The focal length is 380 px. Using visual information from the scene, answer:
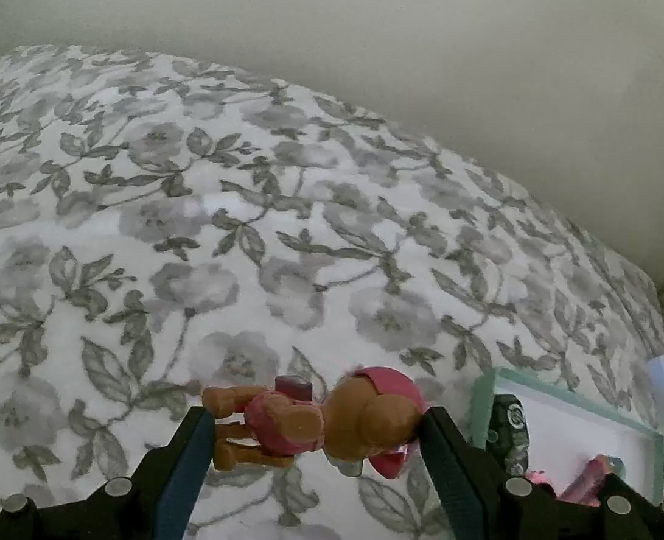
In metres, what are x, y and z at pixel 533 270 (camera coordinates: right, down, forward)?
(0.224, -0.005, 0.375)

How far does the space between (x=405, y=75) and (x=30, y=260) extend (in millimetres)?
461

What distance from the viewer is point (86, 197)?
27.9 centimetres

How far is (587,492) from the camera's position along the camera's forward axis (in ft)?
0.44

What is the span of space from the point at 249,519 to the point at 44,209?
1.002ft

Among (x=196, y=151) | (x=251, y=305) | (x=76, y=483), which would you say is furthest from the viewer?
(x=196, y=151)

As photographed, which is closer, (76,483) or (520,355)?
(76,483)

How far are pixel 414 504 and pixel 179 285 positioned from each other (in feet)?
0.75

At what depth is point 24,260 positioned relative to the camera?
0.752 ft

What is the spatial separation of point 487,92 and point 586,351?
336 mm

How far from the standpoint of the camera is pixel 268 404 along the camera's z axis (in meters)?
0.10

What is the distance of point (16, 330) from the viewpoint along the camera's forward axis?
200 millimetres

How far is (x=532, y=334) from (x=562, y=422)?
9.0 cm

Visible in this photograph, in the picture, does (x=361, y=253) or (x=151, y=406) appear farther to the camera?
(x=361, y=253)

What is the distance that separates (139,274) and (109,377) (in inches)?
3.19

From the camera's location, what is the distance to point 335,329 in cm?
27.1

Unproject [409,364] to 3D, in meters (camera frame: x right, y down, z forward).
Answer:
(0.059, 0.070, 0.271)

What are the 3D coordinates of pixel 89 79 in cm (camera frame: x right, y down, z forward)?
(-32.0, -27.3, 38.3)

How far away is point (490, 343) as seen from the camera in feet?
0.99

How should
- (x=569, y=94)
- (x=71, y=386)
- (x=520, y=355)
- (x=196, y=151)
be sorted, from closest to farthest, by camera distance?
(x=71, y=386), (x=520, y=355), (x=196, y=151), (x=569, y=94)

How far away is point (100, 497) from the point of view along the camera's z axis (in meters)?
0.06

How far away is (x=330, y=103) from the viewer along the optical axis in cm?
44.2

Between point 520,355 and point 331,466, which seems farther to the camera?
point 520,355
